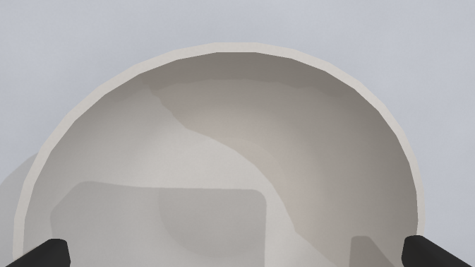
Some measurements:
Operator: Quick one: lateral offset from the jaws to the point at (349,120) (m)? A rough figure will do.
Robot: right 0.04
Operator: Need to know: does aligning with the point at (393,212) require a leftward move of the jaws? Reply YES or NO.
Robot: NO
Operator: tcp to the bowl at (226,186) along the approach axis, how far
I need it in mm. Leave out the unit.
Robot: 49
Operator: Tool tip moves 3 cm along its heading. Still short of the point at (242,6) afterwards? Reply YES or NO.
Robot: YES
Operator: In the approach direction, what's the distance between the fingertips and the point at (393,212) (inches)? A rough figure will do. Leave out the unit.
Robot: 1
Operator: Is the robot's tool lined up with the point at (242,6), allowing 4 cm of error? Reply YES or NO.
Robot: NO
